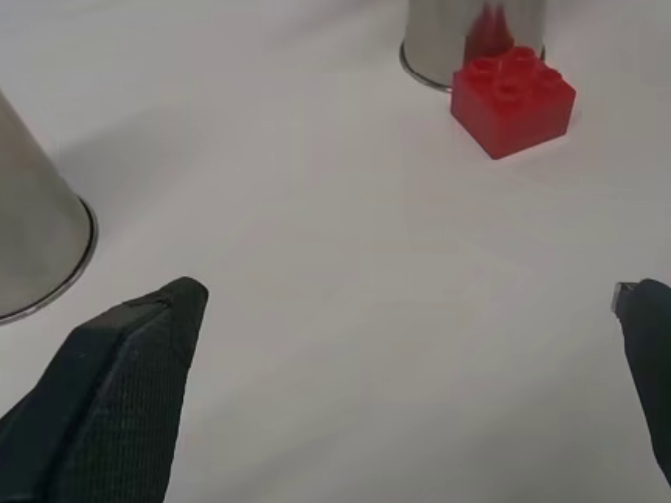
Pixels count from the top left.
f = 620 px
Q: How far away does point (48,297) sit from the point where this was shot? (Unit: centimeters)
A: 21 cm
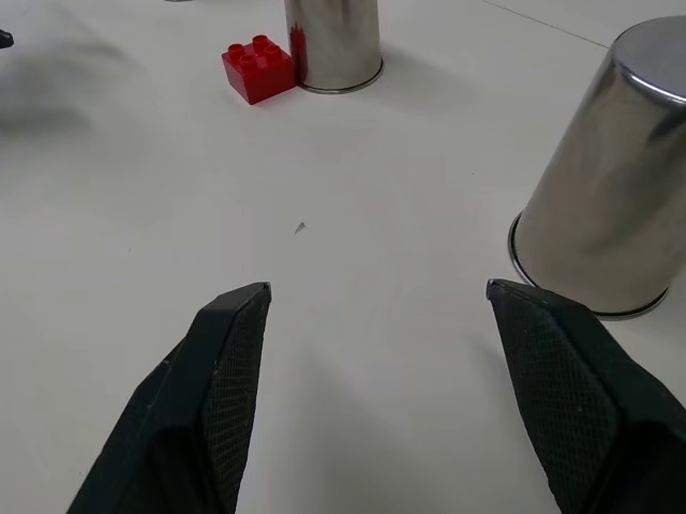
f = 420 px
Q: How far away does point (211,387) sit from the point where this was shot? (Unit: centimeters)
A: 6 cm
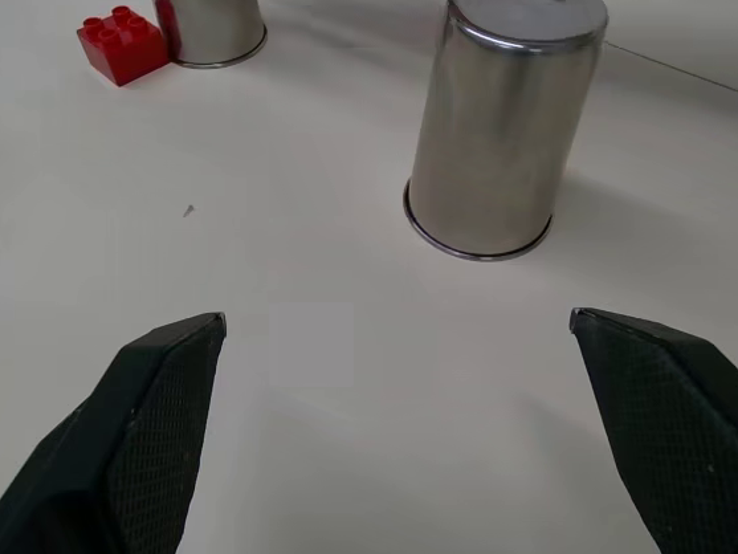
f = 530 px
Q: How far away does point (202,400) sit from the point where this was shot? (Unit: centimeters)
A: 9 cm
